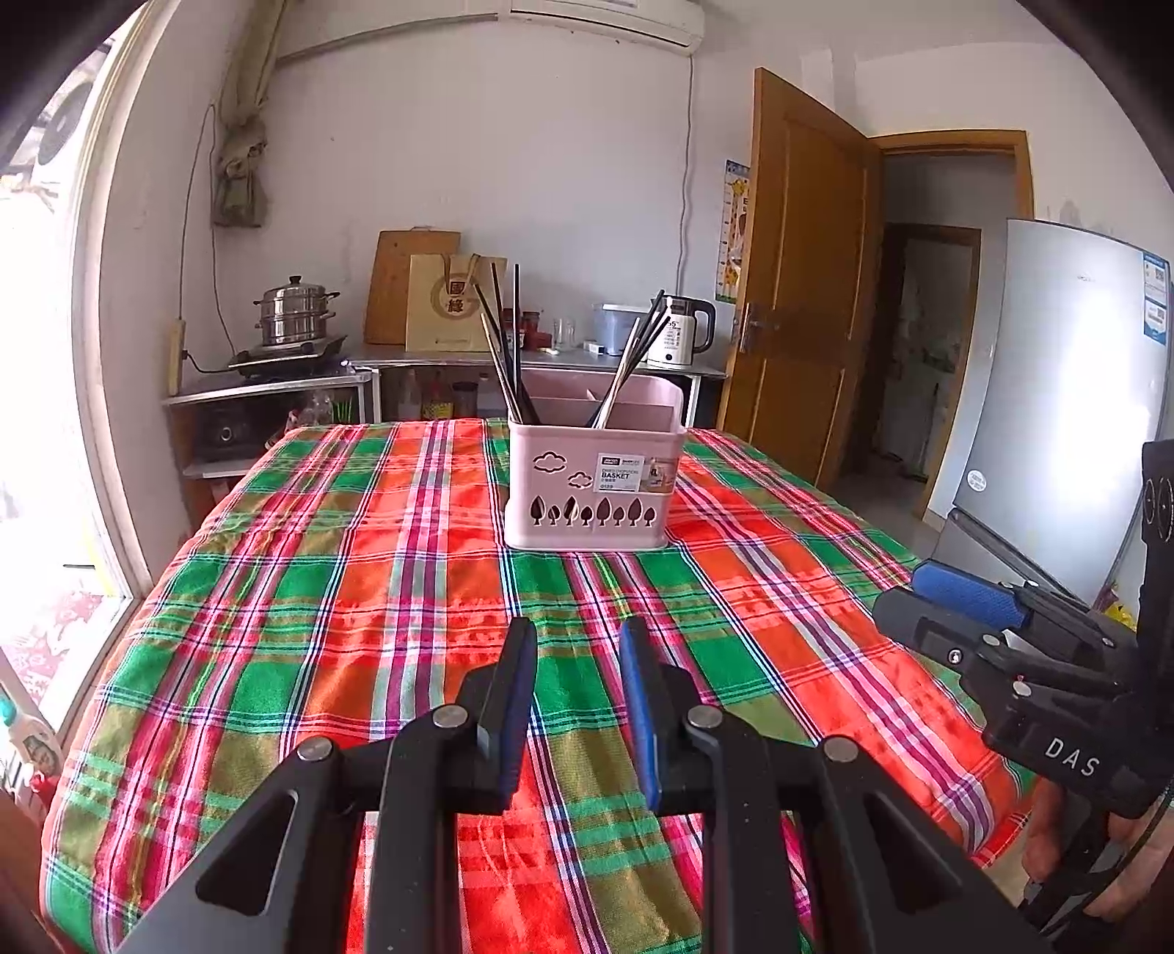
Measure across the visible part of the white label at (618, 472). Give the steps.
Real size ≈ 3.9 cm
Opposite edges: (596, 472), (642, 474)
Apparent size = √((642 - 596)² + (474 - 472)²) = 46 px
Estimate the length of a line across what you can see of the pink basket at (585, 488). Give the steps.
Real size ≈ 13.9 cm
Opposite edges: (510, 458), (677, 467)
Apparent size = √((677 - 510)² + (467 - 458)²) = 167 px
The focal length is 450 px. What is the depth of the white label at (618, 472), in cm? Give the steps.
Distance = focal length × real size / apparent size = 450 × 3.9 / 46 = 38.2 cm
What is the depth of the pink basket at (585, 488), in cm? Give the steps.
Distance = focal length × real size / apparent size = 450 × 13.9 / 167 = 37.5 cm
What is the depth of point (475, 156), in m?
1.261
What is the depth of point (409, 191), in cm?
126.3
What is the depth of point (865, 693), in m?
0.251
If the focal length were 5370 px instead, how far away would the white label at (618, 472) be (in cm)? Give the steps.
Distance = focal length × real size / apparent size = 5370 × 3.9 / 46 = 455.3 cm
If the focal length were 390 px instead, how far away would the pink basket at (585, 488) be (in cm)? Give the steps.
Distance = focal length × real size / apparent size = 390 × 13.9 / 167 = 32.5 cm
